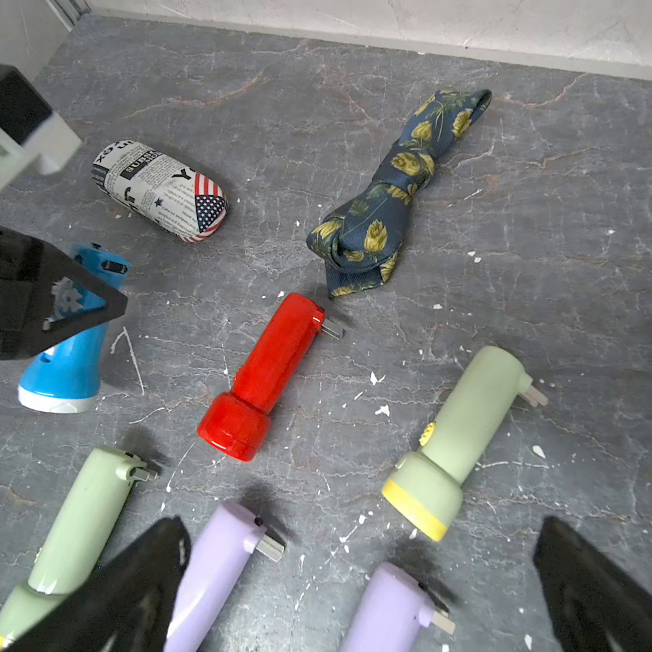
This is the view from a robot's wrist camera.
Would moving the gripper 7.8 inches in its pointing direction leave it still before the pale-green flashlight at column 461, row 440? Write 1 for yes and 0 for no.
0
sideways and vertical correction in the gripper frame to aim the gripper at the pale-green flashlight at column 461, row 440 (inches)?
right: 2.3; down: 2.9
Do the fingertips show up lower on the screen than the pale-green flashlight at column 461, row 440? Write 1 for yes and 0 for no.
1
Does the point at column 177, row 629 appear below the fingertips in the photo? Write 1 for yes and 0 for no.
1
